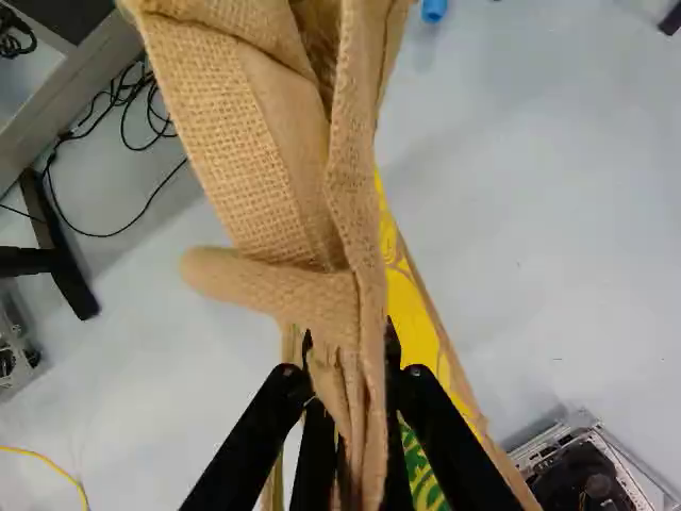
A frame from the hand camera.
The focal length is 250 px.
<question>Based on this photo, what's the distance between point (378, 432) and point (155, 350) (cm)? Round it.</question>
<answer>I'd say 100 cm.</answer>
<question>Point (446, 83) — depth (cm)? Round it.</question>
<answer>Its depth is about 66 cm.</answer>
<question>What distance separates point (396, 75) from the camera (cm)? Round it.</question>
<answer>Its depth is about 68 cm.</answer>
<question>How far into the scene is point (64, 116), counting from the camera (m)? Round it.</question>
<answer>About 0.82 m from the camera.</answer>
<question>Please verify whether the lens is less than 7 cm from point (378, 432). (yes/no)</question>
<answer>No.</answer>
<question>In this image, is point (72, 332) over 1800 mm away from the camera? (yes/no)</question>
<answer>No.</answer>
